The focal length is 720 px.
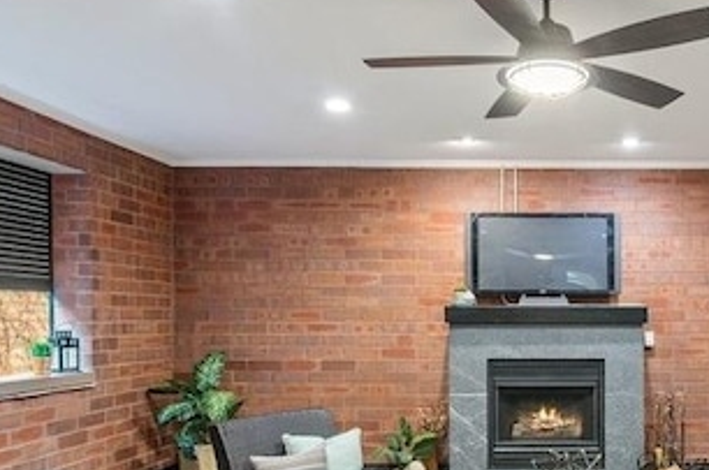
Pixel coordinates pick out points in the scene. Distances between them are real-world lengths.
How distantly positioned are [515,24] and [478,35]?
818mm

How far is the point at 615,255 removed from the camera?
5243 millimetres

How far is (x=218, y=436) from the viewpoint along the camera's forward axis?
11.1 feet

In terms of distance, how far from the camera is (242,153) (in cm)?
576

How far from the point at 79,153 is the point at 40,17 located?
1.86 m

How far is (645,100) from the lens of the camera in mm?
2806

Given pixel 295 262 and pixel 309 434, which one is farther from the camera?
pixel 295 262

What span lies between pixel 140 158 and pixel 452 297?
2492mm

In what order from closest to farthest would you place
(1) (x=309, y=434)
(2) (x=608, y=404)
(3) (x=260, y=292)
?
1. (1) (x=309, y=434)
2. (2) (x=608, y=404)
3. (3) (x=260, y=292)

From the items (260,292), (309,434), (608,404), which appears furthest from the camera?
(260,292)

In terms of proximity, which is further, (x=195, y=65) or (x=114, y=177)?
(x=114, y=177)

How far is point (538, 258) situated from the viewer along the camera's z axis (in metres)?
5.33

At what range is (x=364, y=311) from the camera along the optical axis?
223 inches

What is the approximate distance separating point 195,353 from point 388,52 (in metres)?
3.35

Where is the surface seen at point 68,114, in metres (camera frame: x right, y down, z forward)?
(-1.66, -0.69, 4.82)

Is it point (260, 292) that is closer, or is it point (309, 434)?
point (309, 434)

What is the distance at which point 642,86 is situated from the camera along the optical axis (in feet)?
8.87

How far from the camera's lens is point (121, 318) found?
209 inches

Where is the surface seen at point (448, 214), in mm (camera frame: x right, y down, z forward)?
(752, -158, 5601)

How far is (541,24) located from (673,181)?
3445mm

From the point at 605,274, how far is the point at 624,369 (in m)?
0.75

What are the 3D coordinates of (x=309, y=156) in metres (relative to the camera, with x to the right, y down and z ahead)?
(-0.30, -0.58, 5.70)

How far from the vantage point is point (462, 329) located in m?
5.22
